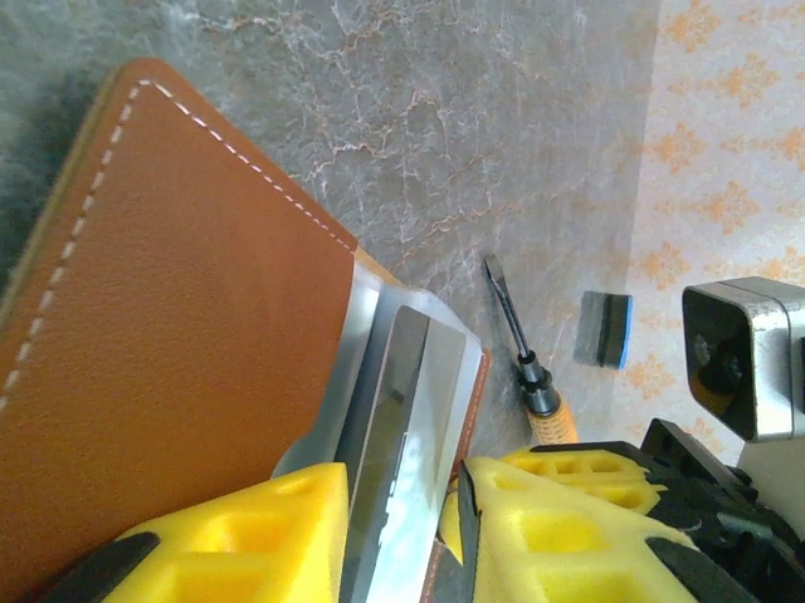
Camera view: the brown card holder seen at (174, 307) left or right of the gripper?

Left

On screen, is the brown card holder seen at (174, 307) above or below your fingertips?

Above

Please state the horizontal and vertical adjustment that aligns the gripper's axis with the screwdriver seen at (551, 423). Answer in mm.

Right 77mm, then down 95mm

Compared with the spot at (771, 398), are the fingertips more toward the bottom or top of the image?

Bottom

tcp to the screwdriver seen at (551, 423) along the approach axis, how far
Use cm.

13.3cm

